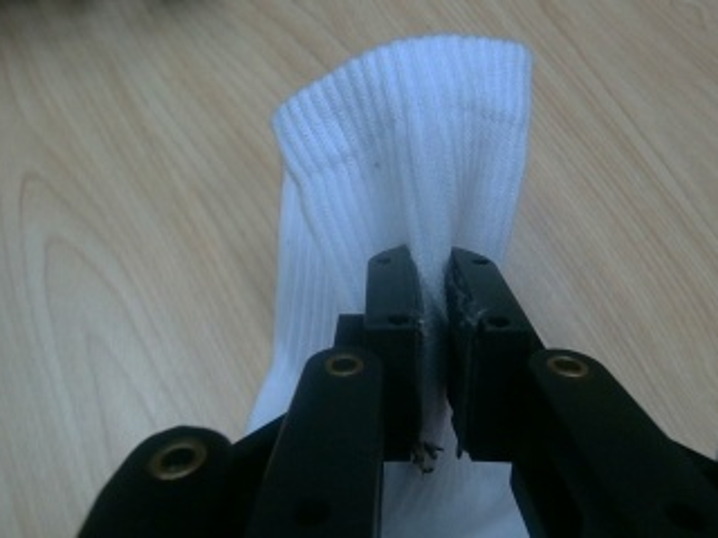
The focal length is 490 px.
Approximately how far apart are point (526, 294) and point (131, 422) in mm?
133

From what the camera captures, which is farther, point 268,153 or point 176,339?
point 268,153

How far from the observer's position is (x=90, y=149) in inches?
7.17

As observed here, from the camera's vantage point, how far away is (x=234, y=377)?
154 mm

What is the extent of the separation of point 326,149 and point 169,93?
0.306 ft

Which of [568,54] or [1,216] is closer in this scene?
[1,216]

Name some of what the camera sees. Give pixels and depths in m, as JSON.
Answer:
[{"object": "sock", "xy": [398, 144], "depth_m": 0.126}]

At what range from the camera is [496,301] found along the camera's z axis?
0.274ft

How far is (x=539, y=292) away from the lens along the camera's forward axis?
0.167m

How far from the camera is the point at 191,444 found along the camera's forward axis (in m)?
0.062

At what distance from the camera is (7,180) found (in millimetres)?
177

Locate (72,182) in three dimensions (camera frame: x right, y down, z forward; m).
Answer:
(-0.102, -0.031, 0.177)

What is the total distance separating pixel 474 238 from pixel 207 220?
0.303 ft

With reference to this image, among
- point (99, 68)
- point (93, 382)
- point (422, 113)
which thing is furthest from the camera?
point (99, 68)

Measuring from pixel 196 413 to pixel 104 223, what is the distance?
2.93 inches

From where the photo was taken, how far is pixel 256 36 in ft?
0.670

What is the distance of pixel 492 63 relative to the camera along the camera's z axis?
0.450 ft

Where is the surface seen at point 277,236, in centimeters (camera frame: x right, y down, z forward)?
(-2.8, -1.1, 17.1)
